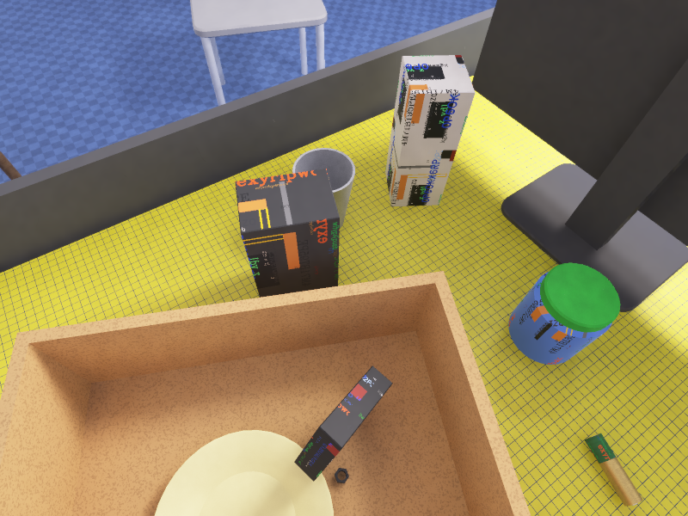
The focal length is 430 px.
the spot at pixel [680, 385] distance from the battery at pixel [613, 470] = 6.0 inches
depth of the box at pixel [342, 423] = 14.3 inches
shallower of the monitor at pixel [587, 116] and the battery at pixel [613, 470] = the battery
the spot at pixel [680, 385] z distance from camera = 19.5 inches
larger camera distance the spot at pixel [156, 348] or the spot at pixel [245, 37] = the spot at pixel [245, 37]
camera-to-spot at pixel [186, 233] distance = 23.4 inches
more remote of the spot at pixel [660, 26] and the spot at pixel [559, 124] = the spot at pixel [559, 124]
